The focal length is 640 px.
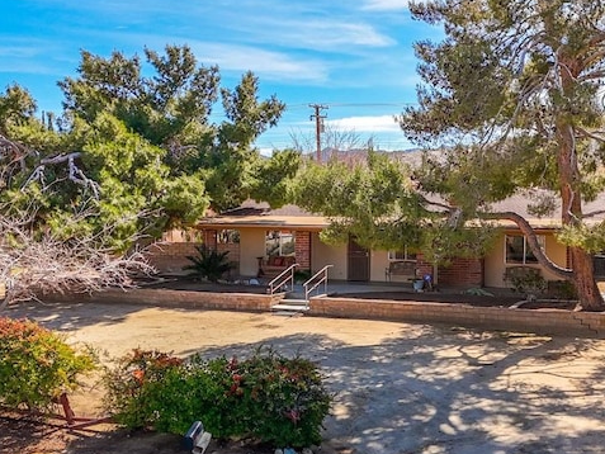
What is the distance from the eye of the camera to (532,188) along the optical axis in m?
17.1

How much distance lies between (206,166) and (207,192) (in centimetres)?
95

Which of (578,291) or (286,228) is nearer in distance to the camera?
(578,291)

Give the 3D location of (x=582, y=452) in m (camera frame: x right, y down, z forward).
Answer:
(3.54, 2.84, 7.96)

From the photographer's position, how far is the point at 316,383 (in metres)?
8.32

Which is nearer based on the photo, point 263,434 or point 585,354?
point 263,434

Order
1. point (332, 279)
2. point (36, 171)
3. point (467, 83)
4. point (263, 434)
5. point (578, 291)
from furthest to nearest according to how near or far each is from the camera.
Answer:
point (332, 279), point (36, 171), point (578, 291), point (467, 83), point (263, 434)

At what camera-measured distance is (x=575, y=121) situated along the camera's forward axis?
12360mm

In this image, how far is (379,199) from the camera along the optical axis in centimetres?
1595

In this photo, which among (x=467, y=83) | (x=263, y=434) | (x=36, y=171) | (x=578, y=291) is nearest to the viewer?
(x=263, y=434)

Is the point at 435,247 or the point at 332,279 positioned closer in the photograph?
the point at 435,247

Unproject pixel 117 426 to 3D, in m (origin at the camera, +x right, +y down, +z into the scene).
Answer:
(-2.69, 2.91, 9.39)

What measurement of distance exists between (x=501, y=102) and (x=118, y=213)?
10.4 m

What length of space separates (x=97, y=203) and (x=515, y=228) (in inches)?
469

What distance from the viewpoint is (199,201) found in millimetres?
20394

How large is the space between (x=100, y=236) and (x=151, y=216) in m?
3.01

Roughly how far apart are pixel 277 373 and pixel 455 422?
9.88 ft

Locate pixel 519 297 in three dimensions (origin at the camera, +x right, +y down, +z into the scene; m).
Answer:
(6.42, 2.08, 18.85)

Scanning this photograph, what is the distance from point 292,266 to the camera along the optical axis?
22473mm

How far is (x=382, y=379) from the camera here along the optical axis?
1180 centimetres

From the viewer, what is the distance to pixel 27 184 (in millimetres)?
18926

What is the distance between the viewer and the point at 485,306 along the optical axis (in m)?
17.4

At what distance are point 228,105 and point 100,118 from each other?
542 cm
